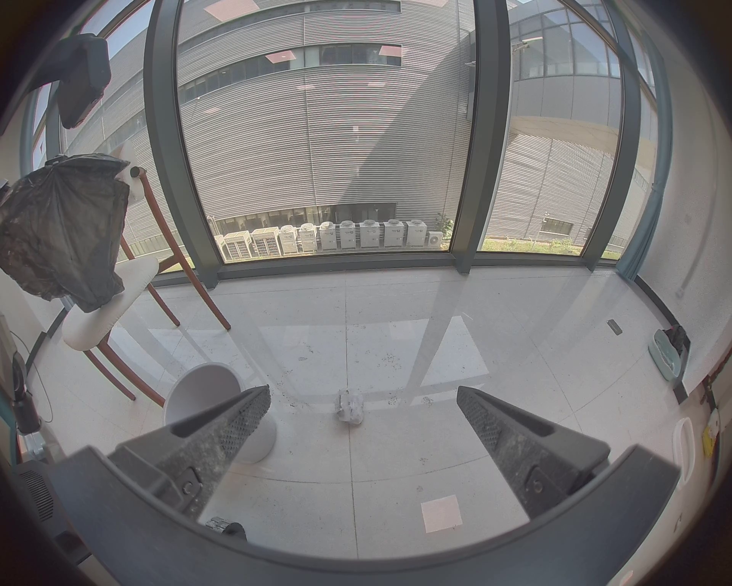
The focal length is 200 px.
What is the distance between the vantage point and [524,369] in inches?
23.60

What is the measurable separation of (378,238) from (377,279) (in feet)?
0.773

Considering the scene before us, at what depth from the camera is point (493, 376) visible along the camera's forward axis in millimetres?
600

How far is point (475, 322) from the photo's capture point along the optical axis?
31.06 inches

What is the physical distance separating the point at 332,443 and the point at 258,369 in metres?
0.366

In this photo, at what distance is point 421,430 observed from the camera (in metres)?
0.491

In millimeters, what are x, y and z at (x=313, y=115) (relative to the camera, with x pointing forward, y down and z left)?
(659, -765, 216)

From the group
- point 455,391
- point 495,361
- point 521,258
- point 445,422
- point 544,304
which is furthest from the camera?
point 521,258

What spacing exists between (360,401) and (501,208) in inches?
48.72

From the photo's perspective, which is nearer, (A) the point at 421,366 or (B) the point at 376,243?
(A) the point at 421,366

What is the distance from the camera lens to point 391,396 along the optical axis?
1.887ft

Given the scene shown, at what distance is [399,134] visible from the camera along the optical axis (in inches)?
29.04

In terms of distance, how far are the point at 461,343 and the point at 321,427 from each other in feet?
1.904

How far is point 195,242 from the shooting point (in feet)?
2.681

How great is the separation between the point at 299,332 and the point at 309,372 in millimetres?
190

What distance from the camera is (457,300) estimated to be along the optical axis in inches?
35.45

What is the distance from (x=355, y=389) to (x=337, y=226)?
790mm

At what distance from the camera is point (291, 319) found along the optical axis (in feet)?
2.695

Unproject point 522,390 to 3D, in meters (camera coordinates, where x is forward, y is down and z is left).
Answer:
(0.543, 0.340, -0.562)

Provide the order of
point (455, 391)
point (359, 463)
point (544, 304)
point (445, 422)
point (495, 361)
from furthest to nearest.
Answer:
point (544, 304) > point (495, 361) > point (455, 391) > point (445, 422) > point (359, 463)

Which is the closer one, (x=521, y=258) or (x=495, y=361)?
(x=495, y=361)

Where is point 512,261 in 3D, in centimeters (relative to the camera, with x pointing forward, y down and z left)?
(111.4, -21.7, -98.3)

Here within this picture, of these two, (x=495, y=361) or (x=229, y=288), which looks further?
(x=229, y=288)
